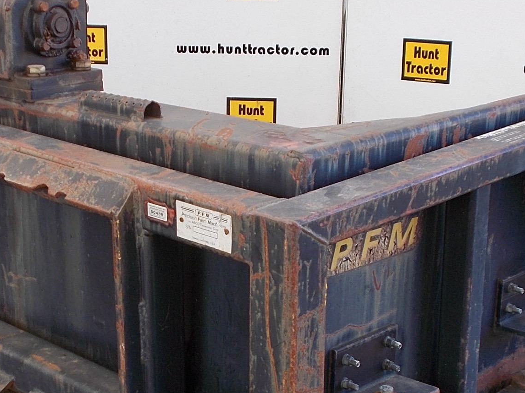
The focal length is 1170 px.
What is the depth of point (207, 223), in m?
1.504
